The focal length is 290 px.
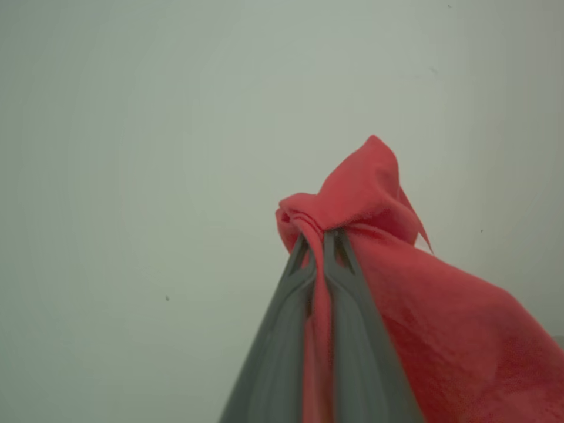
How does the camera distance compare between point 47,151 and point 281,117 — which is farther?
point 281,117

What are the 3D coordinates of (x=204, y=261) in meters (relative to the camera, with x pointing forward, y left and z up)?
(0.375, 0.098, -0.064)

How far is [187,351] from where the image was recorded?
14.83 inches

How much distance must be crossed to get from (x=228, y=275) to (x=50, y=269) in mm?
193

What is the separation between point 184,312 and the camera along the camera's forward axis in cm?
37.3

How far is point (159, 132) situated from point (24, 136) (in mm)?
131

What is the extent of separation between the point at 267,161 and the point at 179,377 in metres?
0.31

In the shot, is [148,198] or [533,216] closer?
[148,198]

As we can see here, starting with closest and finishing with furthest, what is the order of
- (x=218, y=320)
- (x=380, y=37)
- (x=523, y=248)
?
(x=218, y=320) → (x=380, y=37) → (x=523, y=248)

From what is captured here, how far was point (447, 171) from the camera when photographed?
0.48m

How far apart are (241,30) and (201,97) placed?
0.10 m

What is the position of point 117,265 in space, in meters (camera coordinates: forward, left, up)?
(0.349, 0.191, -0.063)

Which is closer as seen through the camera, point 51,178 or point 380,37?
point 51,178

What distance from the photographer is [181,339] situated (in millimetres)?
373

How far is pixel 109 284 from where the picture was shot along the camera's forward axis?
0.35 m

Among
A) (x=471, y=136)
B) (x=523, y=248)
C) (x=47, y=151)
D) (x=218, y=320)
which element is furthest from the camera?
(x=523, y=248)

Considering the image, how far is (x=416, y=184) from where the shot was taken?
462mm

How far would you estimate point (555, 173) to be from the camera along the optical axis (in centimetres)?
57.8

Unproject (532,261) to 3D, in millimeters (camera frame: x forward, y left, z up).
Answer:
(578, -583, -115)

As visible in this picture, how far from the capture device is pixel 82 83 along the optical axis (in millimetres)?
332

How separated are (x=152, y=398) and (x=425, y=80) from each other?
62.2cm

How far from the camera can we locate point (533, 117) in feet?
1.78

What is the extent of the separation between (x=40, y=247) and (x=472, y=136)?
0.67 metres
